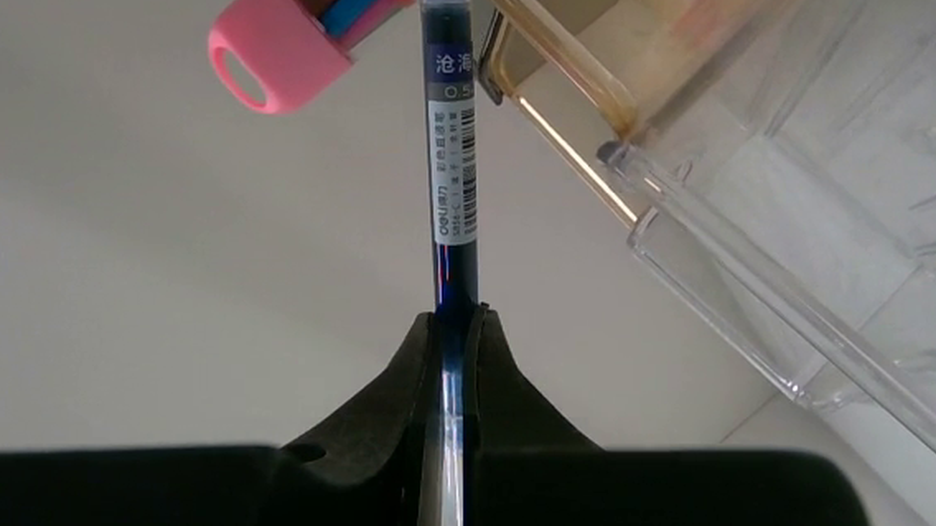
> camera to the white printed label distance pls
Around 0.117 m.
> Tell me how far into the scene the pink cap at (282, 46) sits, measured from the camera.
Around 0.218 m.
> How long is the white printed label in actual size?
Around 0.028 m.
